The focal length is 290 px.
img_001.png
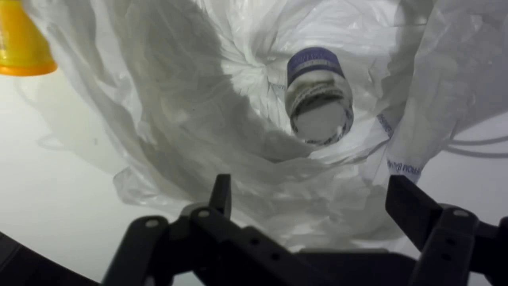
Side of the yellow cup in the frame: left.
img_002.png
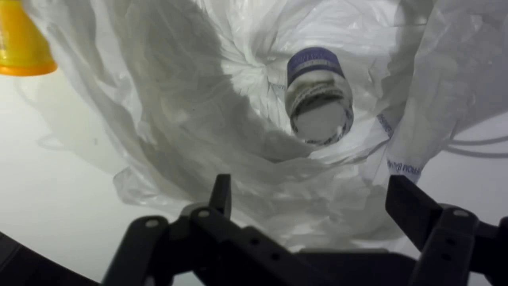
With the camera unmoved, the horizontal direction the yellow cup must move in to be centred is right.
